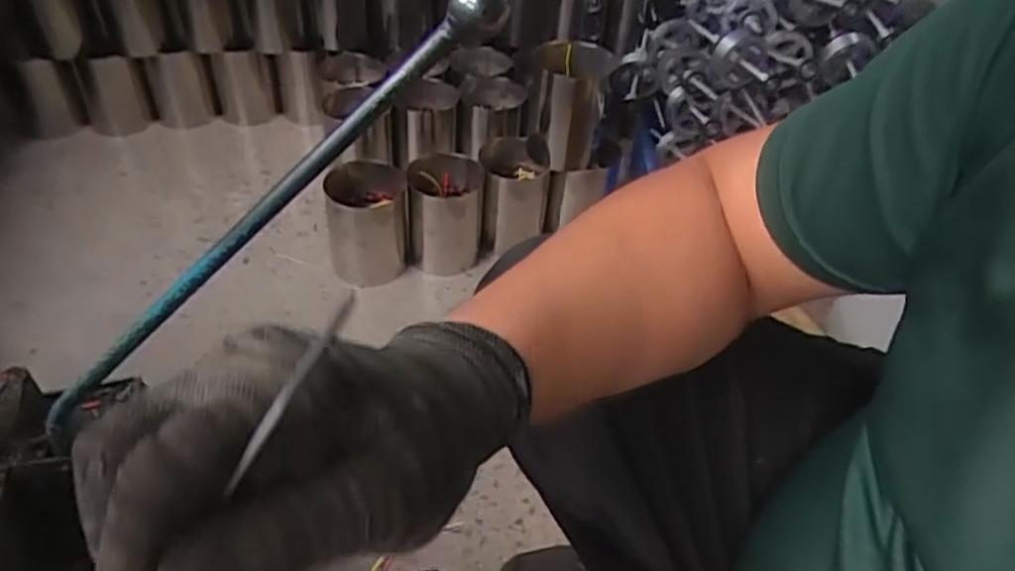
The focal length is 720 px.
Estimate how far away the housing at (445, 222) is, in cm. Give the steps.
Edges: (445, 152), (445, 276)
Physical span ≈ 20.3 cm
Apparent span = 276 - 152 = 124 px
Distance from the camera = focal length × physical span / apparent span = 720 × 20.3 / 124 = 117.9 cm
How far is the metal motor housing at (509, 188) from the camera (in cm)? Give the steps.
Edges: (494, 139), (501, 255)
Physical span ≈ 19.7 cm
Apparent span = √((501 - 494)² + (255 - 139)²) = 116 px
Distance from the camera = focal length × physical span / apparent span = 720 × 19.7 / 116 = 122.3 cm
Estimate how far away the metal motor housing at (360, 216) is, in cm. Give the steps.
Edges: (364, 160), (366, 287)
Physical span ≈ 20.4 cm
Apparent span = √((366 - 364)² + (287 - 160)²) = 127 px
Distance from the camera = focal length × physical span / apparent span = 720 × 20.4 / 127 = 115.7 cm
